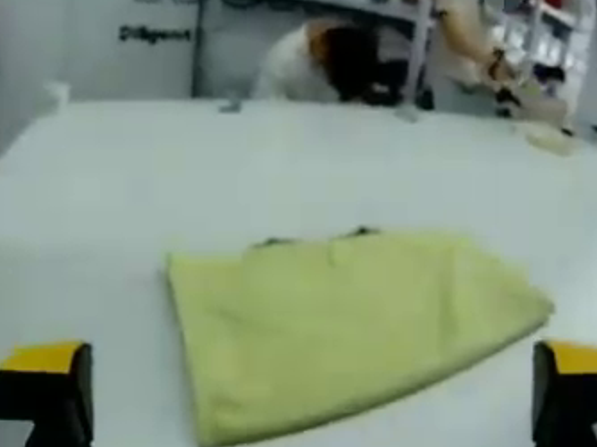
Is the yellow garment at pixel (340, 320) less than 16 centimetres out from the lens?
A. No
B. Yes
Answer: A
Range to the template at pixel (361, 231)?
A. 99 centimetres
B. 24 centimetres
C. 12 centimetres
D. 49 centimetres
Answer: D
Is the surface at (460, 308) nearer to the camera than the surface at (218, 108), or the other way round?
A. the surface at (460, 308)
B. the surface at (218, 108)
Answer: A
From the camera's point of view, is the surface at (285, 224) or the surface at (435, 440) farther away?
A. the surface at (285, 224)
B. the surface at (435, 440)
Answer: A
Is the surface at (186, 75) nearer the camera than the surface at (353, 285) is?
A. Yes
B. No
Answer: B
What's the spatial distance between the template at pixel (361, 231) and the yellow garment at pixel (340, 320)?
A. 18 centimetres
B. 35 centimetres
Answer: A
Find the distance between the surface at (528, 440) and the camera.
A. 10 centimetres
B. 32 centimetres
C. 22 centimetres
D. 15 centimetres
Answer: C
